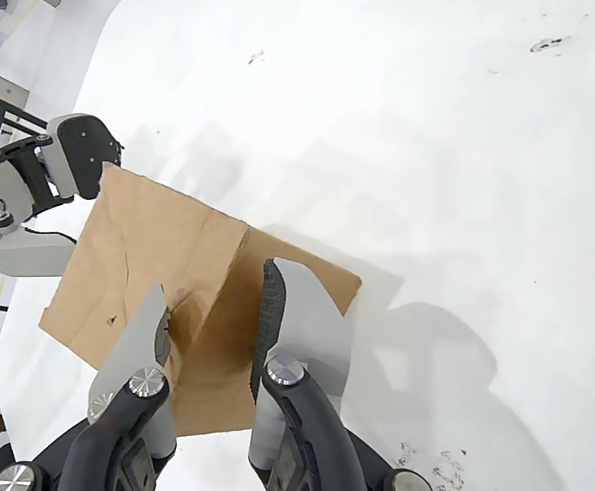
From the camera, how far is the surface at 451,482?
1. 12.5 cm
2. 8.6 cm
1
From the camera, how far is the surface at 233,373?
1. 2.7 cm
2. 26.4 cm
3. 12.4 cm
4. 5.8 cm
3
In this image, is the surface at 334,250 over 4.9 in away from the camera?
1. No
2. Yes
2
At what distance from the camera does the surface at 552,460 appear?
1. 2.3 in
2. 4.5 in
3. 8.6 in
2
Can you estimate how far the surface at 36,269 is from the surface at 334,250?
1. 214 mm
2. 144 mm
2
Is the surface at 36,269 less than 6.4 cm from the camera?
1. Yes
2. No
2
